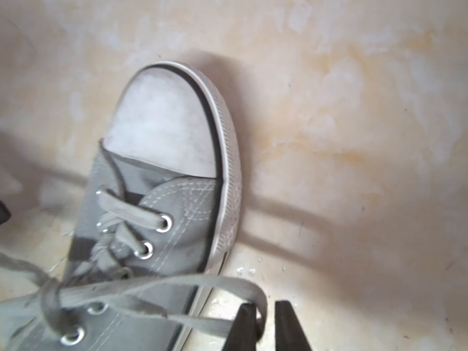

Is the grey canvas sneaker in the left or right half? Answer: Left.
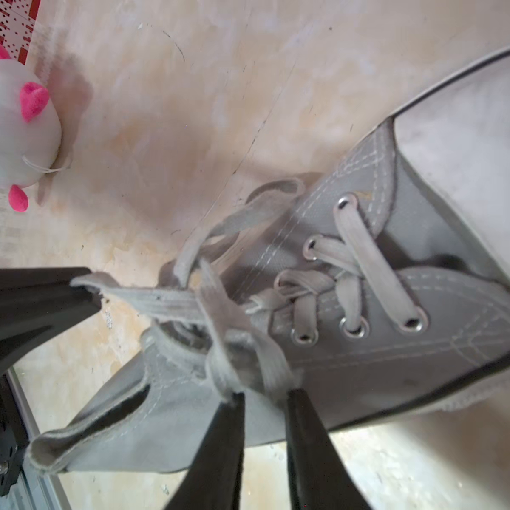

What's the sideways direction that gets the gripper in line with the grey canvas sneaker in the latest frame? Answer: Right.
